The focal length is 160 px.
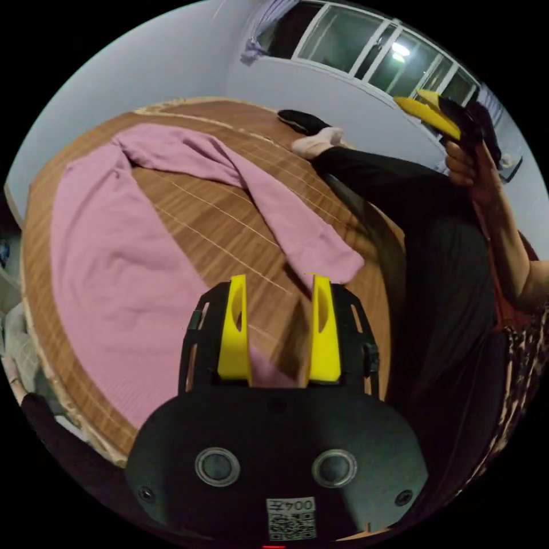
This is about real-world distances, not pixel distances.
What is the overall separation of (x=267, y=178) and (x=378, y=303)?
353mm

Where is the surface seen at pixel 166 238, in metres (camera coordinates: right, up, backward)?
(-0.169, 0.062, -0.206)

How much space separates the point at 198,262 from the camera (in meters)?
0.21

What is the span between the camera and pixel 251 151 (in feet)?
1.28

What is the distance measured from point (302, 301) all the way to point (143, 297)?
0.22 m

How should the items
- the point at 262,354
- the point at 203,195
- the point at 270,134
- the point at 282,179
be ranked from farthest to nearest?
the point at 270,134, the point at 282,179, the point at 203,195, the point at 262,354

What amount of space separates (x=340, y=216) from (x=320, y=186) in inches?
4.83

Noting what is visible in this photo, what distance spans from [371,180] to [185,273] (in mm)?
488

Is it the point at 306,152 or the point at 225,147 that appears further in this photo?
the point at 306,152

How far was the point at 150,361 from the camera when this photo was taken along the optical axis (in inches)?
5.43

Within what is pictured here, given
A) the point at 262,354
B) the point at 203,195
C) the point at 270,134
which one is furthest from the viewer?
the point at 270,134

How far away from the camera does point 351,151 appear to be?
14.62 inches

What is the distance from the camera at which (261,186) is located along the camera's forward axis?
297 millimetres

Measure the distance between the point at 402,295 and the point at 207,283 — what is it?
1.470ft

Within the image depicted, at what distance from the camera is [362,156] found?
1.134ft

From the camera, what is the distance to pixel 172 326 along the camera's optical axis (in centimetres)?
16.5

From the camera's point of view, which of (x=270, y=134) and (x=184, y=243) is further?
(x=270, y=134)

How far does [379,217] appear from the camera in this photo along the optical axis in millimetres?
492

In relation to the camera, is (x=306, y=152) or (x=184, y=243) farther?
(x=306, y=152)

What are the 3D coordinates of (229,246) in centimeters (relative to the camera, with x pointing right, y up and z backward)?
(-7.5, 5.0, -23.6)

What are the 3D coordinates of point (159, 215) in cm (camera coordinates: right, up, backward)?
(-20.2, 10.9, -21.7)

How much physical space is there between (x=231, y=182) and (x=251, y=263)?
201mm

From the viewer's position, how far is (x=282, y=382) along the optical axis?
0.18 metres
